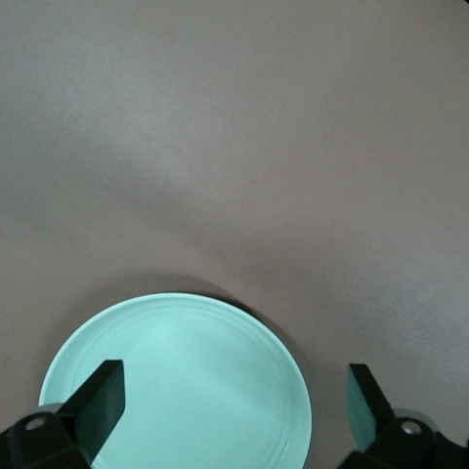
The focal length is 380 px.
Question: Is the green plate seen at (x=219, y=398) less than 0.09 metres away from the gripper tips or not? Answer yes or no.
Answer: No.

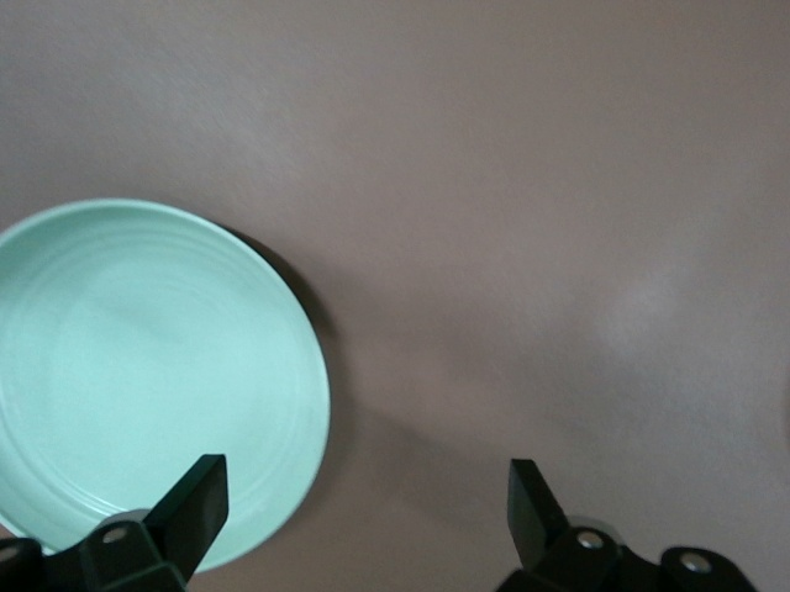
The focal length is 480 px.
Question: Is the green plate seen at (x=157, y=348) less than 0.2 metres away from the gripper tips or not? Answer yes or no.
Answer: Yes.

